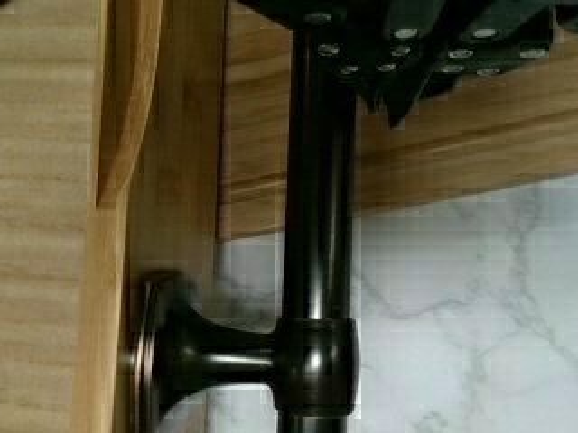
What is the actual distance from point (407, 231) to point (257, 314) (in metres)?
0.080

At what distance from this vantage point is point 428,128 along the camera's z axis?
9.89 inches

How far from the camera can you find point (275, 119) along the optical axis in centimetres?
25.4

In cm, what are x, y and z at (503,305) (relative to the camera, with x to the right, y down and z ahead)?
(9.5, 4.0, 25.1)

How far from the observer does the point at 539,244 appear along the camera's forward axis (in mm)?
250

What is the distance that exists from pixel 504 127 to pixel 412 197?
0.161 ft

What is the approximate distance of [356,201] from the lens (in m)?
0.259

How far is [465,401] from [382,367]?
0.125 ft

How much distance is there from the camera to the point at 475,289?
0.829ft

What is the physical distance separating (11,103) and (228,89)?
101 millimetres

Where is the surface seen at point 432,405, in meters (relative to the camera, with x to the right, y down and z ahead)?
(0.064, 0.084, 0.251)

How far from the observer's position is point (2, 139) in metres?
0.257

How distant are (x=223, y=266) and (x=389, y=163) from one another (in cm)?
9.2

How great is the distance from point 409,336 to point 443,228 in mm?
52

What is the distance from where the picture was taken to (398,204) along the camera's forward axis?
0.843ft

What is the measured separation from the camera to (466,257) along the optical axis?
254 mm

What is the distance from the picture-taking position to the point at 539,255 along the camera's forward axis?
250 millimetres

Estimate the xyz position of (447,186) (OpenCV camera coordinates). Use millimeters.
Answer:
(71, -13, 252)
